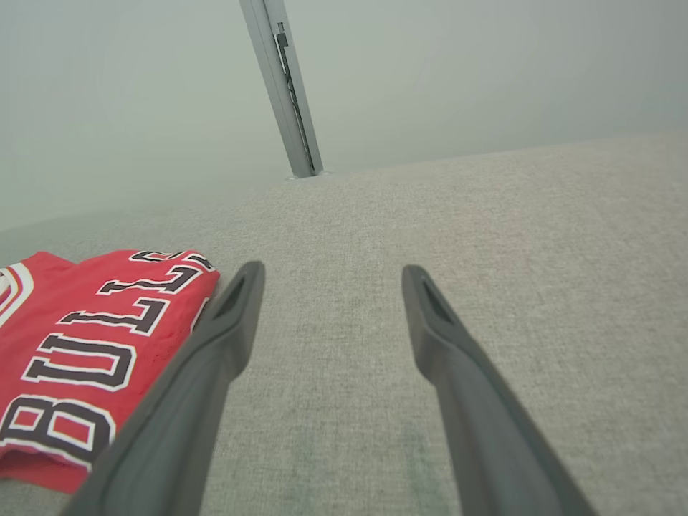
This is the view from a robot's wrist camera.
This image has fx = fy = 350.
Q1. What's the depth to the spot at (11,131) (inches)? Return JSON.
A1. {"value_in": 27.6}

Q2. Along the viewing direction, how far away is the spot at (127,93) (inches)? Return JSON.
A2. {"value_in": 25.1}

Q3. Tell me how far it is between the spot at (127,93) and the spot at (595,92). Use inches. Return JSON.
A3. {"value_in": 31.9}

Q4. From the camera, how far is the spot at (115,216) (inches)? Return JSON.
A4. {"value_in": 17.2}

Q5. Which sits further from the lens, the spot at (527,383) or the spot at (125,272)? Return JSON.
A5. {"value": "spot at (125,272)"}

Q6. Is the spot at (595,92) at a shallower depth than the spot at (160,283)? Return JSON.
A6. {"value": false}

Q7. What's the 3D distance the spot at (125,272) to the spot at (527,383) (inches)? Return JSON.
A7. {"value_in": 9.8}

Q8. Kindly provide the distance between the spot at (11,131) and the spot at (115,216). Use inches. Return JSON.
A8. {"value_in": 21.1}

